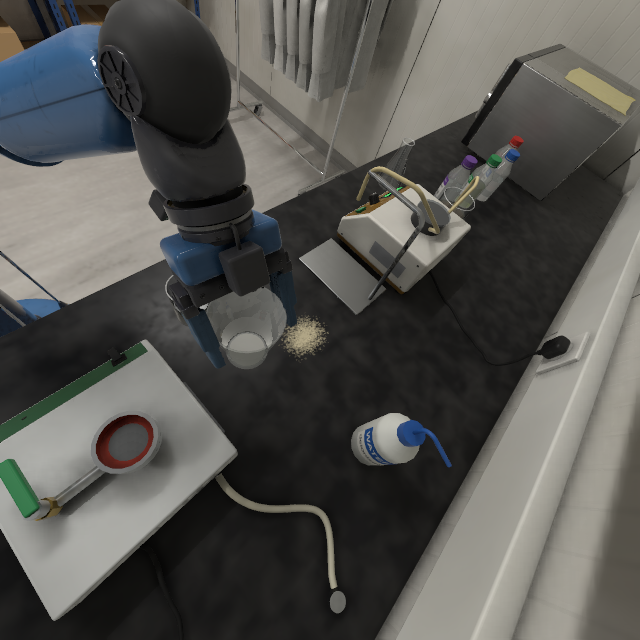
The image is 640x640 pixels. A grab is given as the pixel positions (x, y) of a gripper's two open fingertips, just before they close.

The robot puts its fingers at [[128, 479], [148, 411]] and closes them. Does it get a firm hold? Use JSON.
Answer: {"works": true}

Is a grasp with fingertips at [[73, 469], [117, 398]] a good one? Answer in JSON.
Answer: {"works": false, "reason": "slips"}

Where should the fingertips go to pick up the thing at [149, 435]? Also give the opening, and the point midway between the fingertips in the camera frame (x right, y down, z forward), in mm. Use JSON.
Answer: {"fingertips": [[116, 480], [154, 410]], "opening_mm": 90, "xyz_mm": [-247, 166, 390]}

